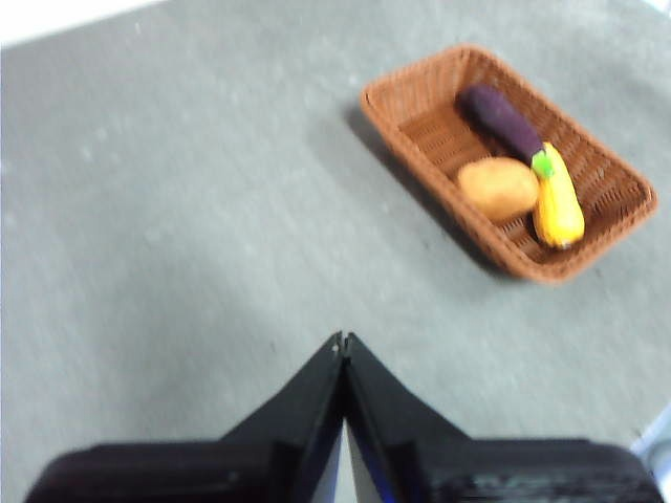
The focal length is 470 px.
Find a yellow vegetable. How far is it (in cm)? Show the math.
Pixel: (558, 202)
Endpoints: (536, 154), (567, 245)
Size in pixels = √((567 − 536)² + (245 − 154)²) = 96 px
Actual size ≈ 10.2 cm
Depth = focal length × actual size ÷ size in pixels = 470 × 10.2 ÷ 96 = 49.9 cm
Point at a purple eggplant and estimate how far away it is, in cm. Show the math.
Pixel: (502, 117)
Endpoints: (491, 134), (513, 107)
Size in pixels = √((513 − 491)² + (134 − 107)²) = 35 px
Actual size ≈ 3.9 cm
Depth = focal length × actual size ÷ size in pixels = 470 × 3.9 ÷ 35 = 52.4 cm
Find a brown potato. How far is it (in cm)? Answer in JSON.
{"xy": [498, 188], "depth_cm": 48.4}
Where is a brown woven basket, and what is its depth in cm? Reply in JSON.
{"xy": [419, 119], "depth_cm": 60.1}
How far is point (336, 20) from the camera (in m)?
0.710
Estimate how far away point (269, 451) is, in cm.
5.5
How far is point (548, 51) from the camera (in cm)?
71.5
